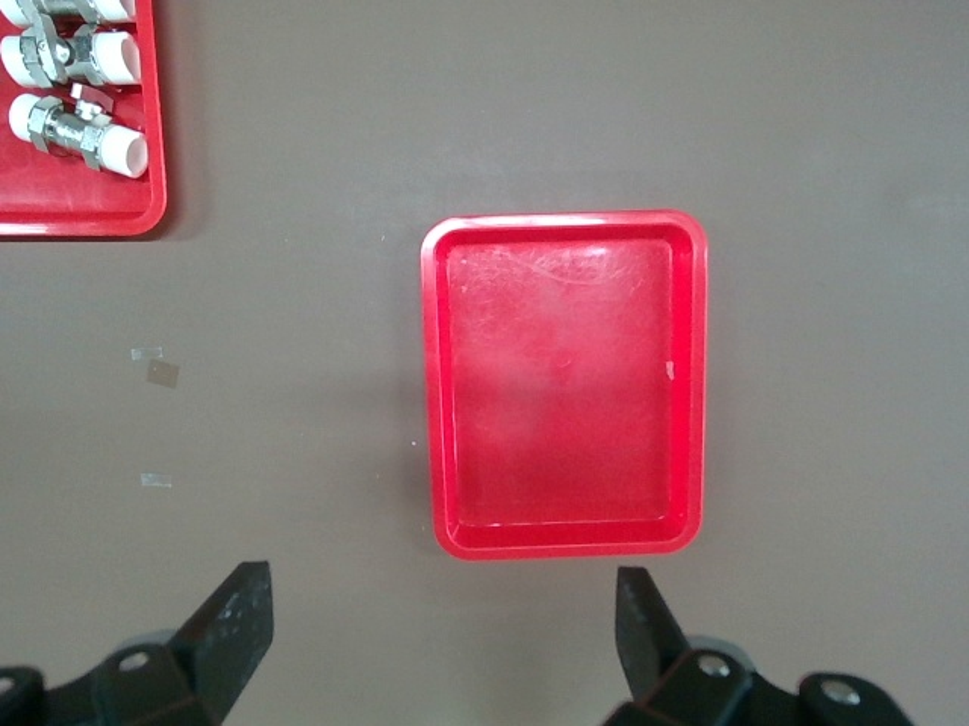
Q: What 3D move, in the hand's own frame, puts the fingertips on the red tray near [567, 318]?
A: 92 mm to the right, 57 mm up, 422 mm forward
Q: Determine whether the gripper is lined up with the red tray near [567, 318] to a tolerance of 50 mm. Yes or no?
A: No
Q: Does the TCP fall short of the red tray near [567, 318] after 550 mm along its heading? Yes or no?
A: No
